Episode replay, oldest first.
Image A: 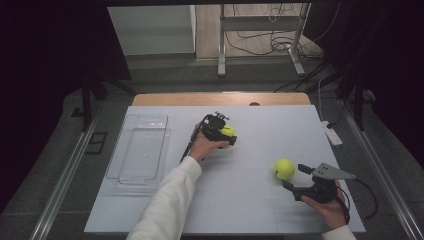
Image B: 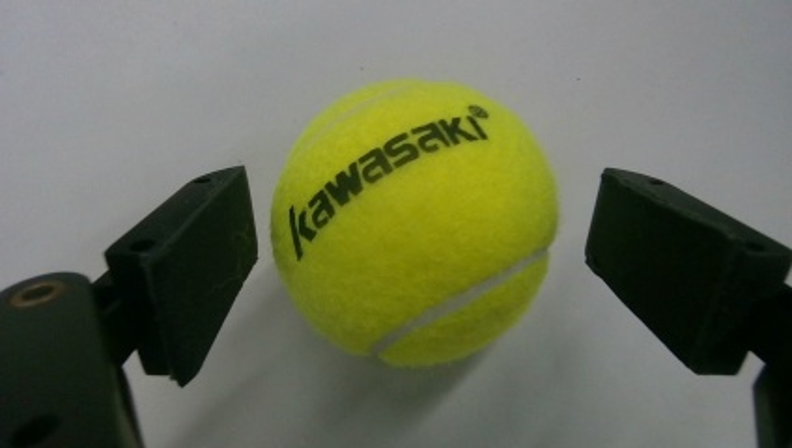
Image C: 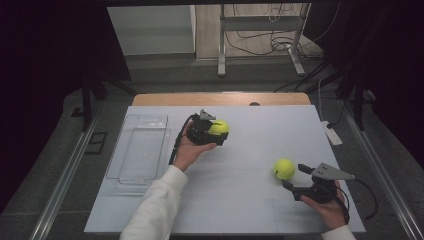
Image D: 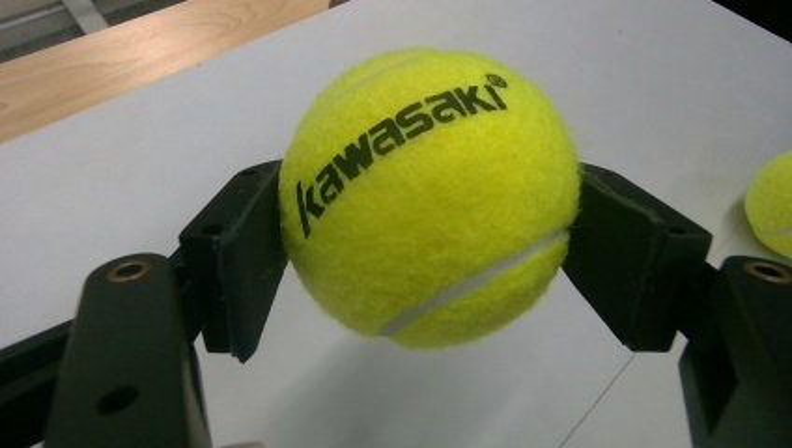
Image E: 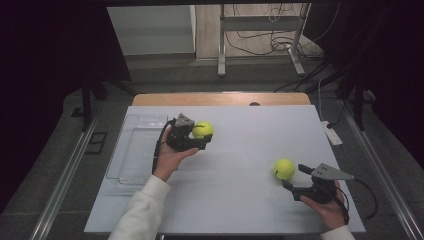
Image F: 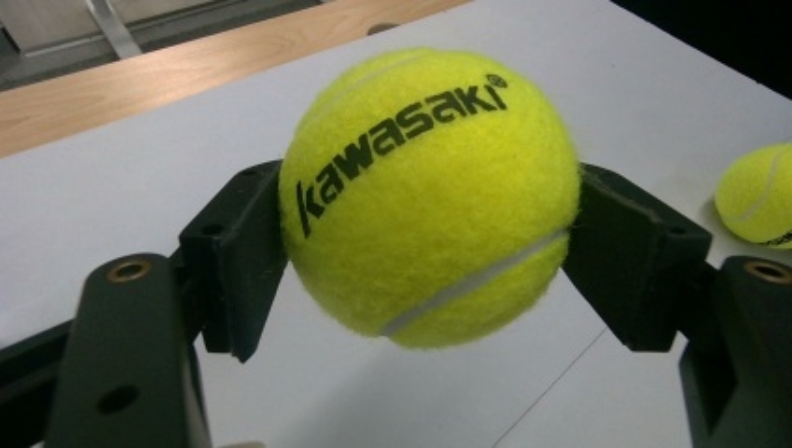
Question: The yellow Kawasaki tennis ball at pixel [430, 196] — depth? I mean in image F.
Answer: 6.0 centimetres

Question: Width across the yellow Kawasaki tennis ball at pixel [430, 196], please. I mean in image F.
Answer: 5.3 centimetres

